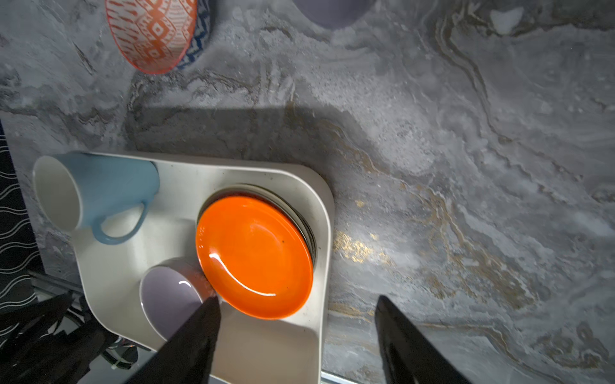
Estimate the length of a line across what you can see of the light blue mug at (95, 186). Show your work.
Actual span ≈ 7.8 cm
Edges: (90, 226), (99, 155)
Apparent span = √((99 - 90)² + (226 - 155)²) = 72 px
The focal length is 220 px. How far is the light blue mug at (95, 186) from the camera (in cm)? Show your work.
Distance from the camera = focal length × actual span / apparent span = 220 × 7.8 / 72 = 23.8 cm
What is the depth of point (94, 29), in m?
0.31
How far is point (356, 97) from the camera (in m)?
0.22
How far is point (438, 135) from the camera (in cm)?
20.6
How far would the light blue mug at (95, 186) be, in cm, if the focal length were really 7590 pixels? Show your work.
Distance from the camera = focal length × actual span / apparent span = 7590 × 7.8 / 72 = 822.2 cm
